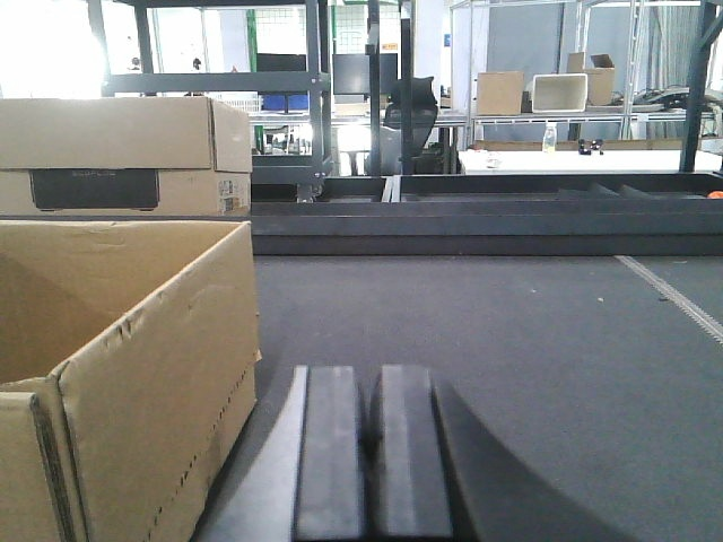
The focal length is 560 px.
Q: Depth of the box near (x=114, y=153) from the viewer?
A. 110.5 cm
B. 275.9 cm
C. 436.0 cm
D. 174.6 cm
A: A
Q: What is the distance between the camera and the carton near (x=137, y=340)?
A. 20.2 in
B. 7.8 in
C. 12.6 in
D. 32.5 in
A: C
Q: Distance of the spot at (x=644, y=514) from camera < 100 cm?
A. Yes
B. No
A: A
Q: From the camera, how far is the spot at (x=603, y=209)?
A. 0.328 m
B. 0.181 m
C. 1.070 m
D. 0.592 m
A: C
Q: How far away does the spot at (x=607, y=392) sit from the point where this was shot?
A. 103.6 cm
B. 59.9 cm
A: B
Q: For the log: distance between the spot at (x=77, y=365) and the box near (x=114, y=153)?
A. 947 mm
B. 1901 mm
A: A
